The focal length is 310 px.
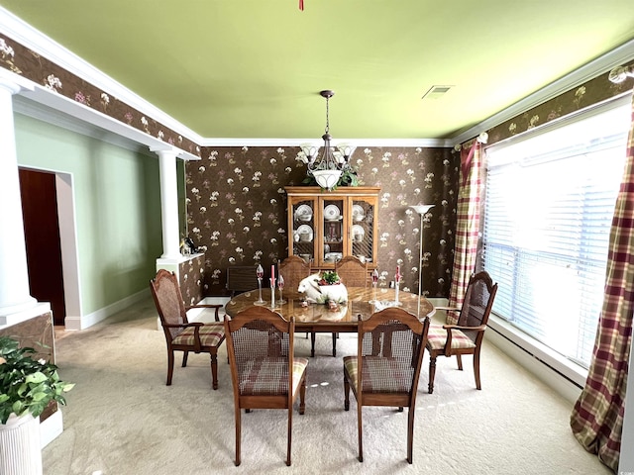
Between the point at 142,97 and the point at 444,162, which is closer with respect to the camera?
the point at 142,97

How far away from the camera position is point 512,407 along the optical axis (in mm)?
2277

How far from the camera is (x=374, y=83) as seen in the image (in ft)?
8.21

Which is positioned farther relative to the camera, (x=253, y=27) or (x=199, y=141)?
(x=199, y=141)

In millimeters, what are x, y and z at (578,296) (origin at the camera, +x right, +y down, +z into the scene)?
(2102, 475, 2479)

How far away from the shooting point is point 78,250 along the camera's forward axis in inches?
148

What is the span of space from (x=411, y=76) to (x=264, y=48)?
1.14m

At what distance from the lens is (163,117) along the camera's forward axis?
333 centimetres

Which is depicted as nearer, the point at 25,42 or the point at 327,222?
the point at 25,42

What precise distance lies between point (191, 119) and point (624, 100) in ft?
12.3

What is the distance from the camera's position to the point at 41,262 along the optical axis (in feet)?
12.7

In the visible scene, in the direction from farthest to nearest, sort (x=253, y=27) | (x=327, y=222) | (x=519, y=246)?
1. (x=327, y=222)
2. (x=519, y=246)
3. (x=253, y=27)

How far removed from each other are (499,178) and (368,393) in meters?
2.94

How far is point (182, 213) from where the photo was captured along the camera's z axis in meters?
5.14

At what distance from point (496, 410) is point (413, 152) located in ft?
10.9

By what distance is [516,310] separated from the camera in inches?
127

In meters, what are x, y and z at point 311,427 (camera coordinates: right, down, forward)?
(-0.04, 1.28, 2.06)

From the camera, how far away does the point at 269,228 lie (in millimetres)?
4555

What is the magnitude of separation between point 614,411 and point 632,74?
1.97m

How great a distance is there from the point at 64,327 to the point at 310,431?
11.8ft

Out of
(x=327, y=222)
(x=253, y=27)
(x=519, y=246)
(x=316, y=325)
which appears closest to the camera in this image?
(x=253, y=27)

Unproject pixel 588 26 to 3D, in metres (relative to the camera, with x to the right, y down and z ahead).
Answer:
(1.54, -1.19, 1.74)

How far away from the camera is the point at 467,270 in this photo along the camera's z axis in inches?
150
